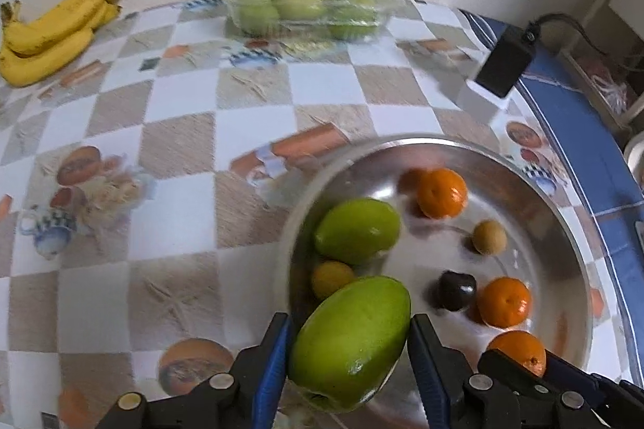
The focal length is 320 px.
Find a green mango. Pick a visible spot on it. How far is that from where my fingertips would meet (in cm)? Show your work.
Where the fingertips would meet: pixel (346, 319), depth ≈ 13.1 cm
Green mango: pixel (348, 346), depth ≈ 9.6 cm
Ahead = object depth - fingertip depth = 9.6 - 13.1 = -3.5 cm
Right of the fingertips ≈ 0.1 cm
Down from the fingertips ≈ -0.1 cm
Distance = sqrt(ahead^2 + right^2 + down^2) = sqrt((-3.5)^2 + 0.1^2 + (-0.1)^2) = 3.5 cm
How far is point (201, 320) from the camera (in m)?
0.175
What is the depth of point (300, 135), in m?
0.239
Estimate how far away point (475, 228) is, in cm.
22.2
